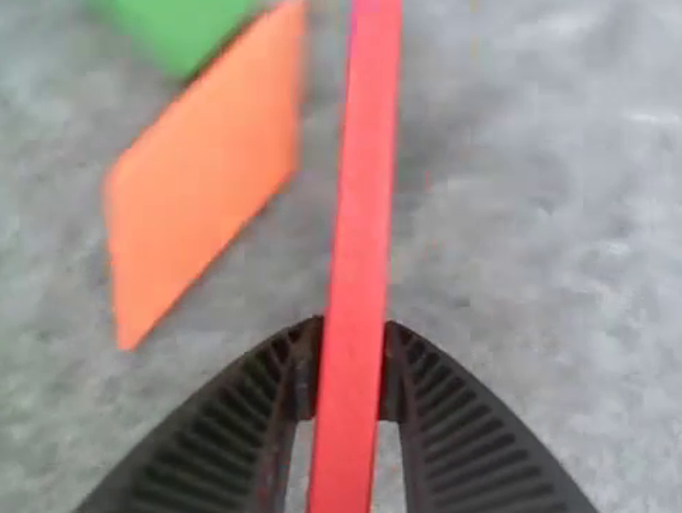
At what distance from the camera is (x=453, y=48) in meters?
0.144

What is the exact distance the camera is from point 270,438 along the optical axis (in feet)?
0.308

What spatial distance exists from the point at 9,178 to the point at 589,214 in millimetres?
141

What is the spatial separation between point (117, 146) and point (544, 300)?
0.118 metres

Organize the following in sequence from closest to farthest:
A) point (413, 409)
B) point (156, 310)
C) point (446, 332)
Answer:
point (413, 409) → point (156, 310) → point (446, 332)

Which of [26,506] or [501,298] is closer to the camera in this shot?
[26,506]

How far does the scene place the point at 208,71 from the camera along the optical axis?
12.1 cm

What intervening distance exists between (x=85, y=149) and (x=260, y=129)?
0.104 feet

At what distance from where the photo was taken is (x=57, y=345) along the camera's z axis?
12.8 cm

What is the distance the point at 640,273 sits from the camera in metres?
0.191

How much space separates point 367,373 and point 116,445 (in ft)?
0.200

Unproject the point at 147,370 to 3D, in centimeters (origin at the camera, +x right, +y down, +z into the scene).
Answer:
(-4.0, 2.4, 13.6)

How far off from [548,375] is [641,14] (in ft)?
0.342

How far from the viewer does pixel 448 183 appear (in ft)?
0.503

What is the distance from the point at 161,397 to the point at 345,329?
50 mm

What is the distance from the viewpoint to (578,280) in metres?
0.181

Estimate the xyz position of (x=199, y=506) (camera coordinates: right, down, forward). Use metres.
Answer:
(-0.017, 0.031, 0.082)

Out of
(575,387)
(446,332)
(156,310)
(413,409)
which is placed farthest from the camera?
(575,387)

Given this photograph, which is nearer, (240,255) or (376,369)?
(376,369)

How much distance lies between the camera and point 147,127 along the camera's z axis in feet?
0.402

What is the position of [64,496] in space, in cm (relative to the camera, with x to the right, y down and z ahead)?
(-5.6, 4.9, 13.7)

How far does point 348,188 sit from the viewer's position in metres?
0.116

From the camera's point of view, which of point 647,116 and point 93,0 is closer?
point 93,0
